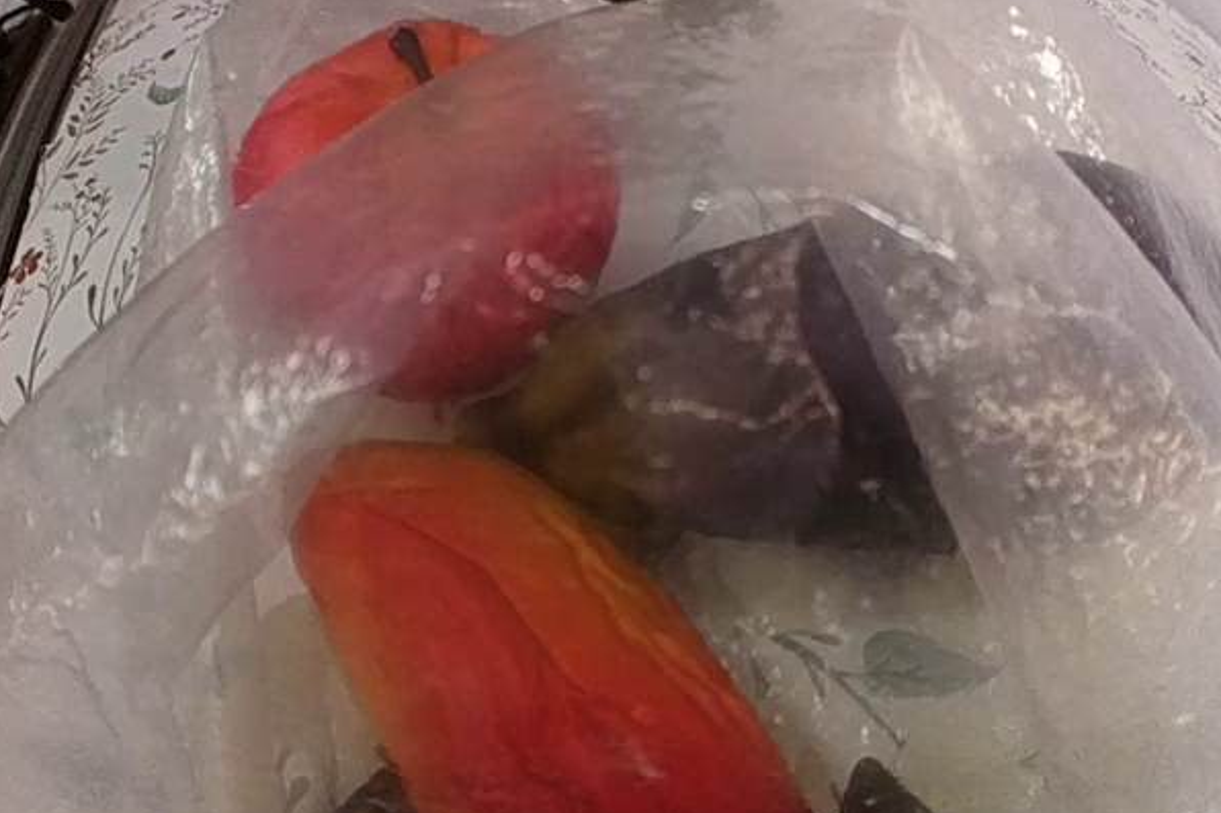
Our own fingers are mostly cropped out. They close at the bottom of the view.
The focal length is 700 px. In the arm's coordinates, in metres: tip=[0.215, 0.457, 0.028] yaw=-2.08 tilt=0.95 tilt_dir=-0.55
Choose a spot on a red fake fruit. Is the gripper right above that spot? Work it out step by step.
Red fake fruit: pixel (588, 766)
Spot straight below the gripper: (627, 802)
Gap right in the picture ≈ -0.006 m
Gap up in the picture ≈ 0.005 m
Picture right, in the arm's axes = (cos(yaw), sin(yaw)) = (cos(-2.08), sin(-2.08)) = (-0.487, -0.873)
Picture up, in the arm's axes = (-sin(yaw), cos(yaw)) = (0.873, -0.487)
Move = gap right · picture right + gap up · picture up = -0.006 · (-0.487, -0.873) + 0.005 · (0.873, -0.487) = (0.007, 0.003) m
New position = tip + move = (0.215, 0.457) + (0.007, 0.003) = (0.222, 0.460) m
Length of the move = √(0.007² + 0.003²) = 0.008 m
Lined up (within 0.02 m)? 0.008 < 0.02, so yes
